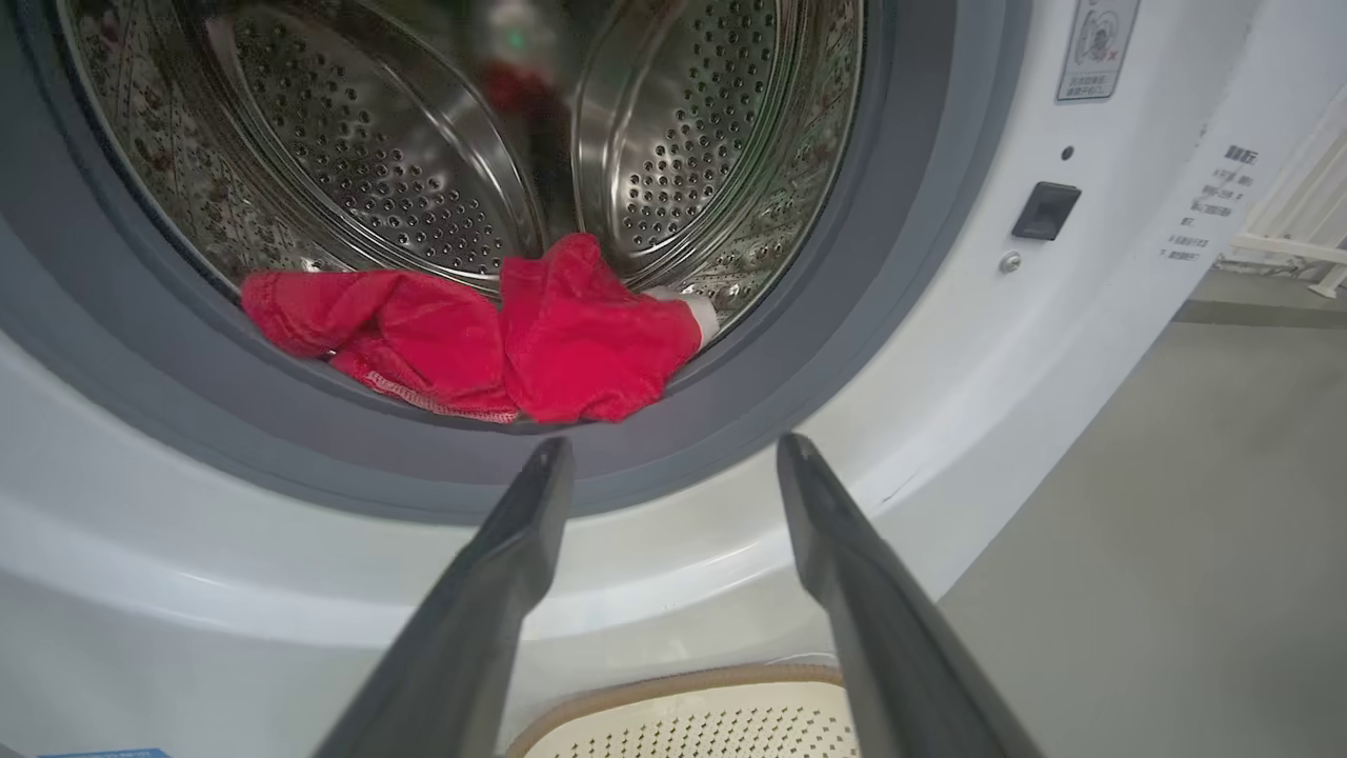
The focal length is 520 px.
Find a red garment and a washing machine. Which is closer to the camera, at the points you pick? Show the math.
Red garment: pixel (601, 340), depth: about 27.8 cm
Washing machine: pixel (974, 166), depth: about 17.9 cm
Comparison: 17.9 < 27.8
Answer: washing machine
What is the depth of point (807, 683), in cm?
36.2
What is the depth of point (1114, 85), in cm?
17.2
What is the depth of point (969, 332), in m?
0.231
